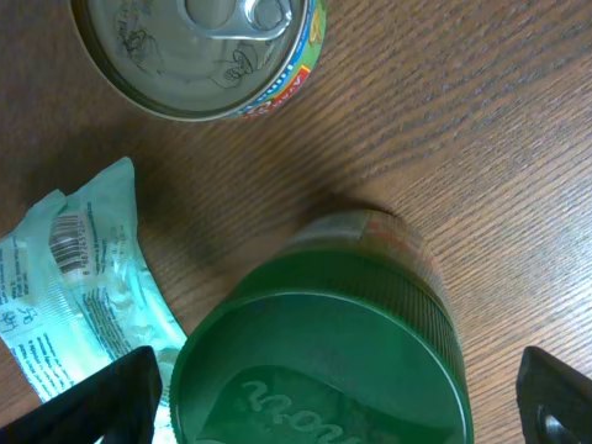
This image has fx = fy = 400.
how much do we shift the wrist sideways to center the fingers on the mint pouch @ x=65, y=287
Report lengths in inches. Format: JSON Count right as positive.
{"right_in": -3.8}
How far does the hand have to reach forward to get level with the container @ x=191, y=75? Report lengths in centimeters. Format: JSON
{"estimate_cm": 6.0}
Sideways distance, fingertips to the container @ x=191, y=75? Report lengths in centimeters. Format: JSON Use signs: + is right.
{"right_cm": -4.7}
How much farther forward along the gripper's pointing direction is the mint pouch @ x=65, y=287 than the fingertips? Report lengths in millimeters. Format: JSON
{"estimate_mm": 45}
